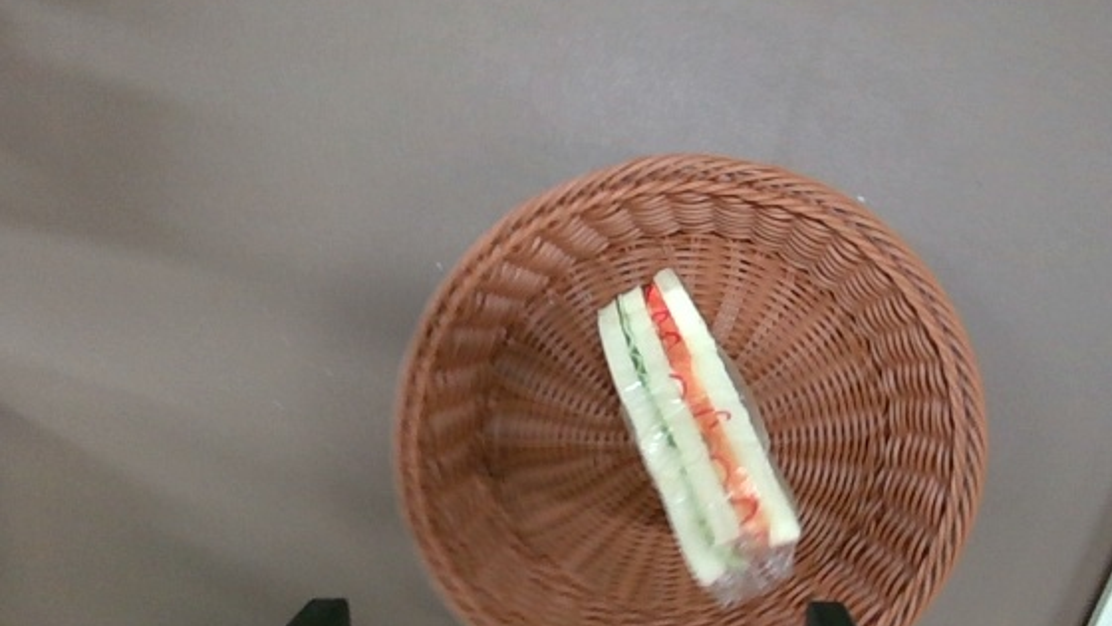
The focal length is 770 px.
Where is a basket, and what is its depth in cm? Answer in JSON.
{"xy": [537, 519], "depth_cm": 43.3}
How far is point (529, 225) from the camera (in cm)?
35.9
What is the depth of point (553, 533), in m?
0.434
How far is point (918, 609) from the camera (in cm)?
39.2
